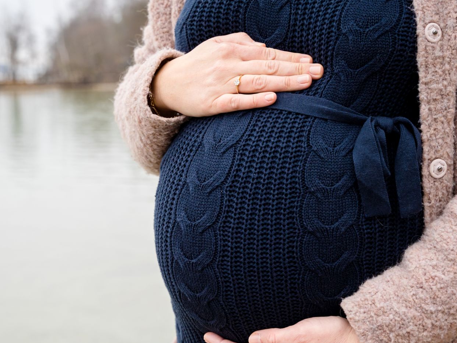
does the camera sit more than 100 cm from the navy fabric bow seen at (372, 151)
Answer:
Nope.
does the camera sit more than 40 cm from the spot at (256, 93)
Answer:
Yep.
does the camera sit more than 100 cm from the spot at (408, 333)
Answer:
Nope.
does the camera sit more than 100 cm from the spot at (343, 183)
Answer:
Nope.
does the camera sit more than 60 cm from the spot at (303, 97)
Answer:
Yep.
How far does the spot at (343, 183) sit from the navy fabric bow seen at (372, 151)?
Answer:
4.3 cm.
